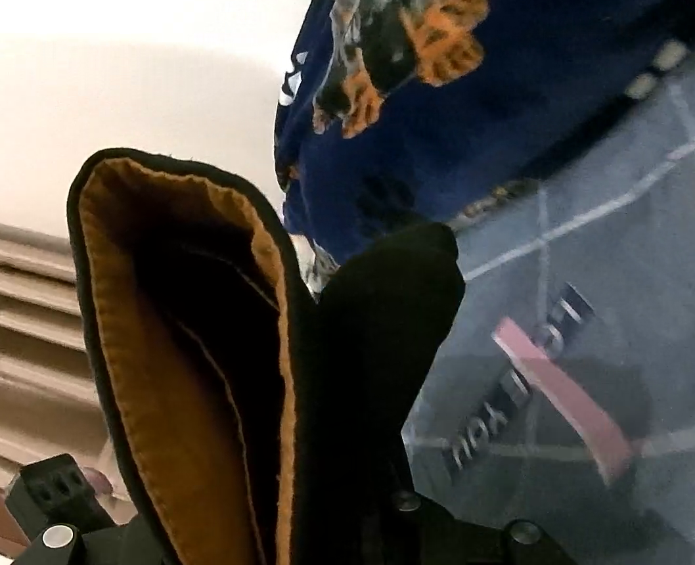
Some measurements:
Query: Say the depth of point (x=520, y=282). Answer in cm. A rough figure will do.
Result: Roughly 25 centimeters.
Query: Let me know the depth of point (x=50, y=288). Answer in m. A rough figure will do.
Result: Roughly 0.91 meters.
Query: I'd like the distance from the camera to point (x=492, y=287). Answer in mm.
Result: Roughly 274 millimeters.
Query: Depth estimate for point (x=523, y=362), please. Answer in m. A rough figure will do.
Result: Roughly 0.23 meters.
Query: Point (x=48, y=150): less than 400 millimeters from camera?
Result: No.
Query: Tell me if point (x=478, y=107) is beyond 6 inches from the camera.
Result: Yes.
